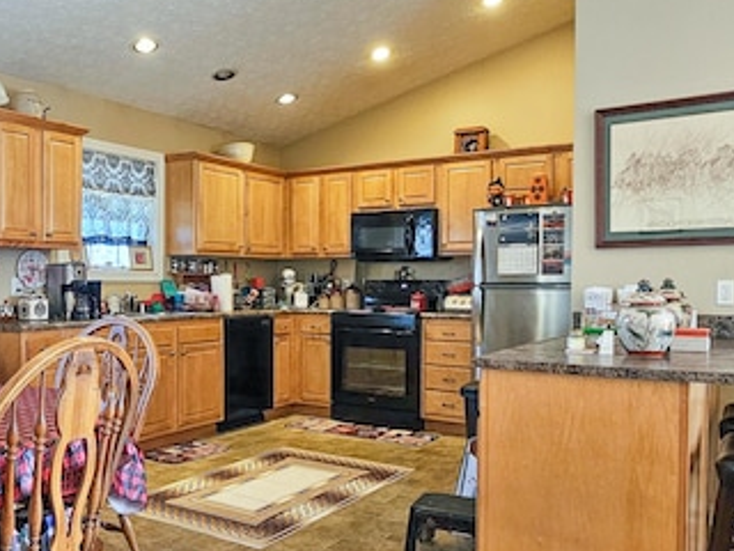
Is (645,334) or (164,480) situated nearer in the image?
(645,334)

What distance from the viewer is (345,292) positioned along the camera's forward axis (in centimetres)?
655

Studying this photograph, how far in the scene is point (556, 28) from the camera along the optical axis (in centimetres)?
587

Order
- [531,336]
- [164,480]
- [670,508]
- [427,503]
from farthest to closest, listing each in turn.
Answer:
[531,336] → [164,480] → [427,503] → [670,508]

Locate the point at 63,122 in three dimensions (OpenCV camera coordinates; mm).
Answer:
(-2027, -1013, 4667)

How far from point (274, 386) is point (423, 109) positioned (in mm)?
2699

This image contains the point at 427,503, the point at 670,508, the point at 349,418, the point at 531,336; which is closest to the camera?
the point at 670,508

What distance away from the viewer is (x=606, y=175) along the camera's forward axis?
358 cm

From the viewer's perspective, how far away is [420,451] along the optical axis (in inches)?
195

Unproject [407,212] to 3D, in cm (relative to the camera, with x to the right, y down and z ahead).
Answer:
(30, -51, 600)

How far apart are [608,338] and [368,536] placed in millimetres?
1397

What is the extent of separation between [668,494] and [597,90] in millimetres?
2050

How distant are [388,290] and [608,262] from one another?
2.89 m

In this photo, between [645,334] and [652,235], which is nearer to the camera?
[645,334]

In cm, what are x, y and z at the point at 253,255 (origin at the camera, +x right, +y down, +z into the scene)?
(-101, -17, 632)

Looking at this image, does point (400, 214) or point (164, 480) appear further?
point (400, 214)

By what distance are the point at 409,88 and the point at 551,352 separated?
4.19 meters

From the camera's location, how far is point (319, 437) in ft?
17.3

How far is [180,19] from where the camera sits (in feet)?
14.3

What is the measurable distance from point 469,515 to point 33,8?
11.1ft

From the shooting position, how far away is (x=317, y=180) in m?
6.46

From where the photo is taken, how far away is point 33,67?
446cm

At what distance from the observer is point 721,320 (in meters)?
3.40
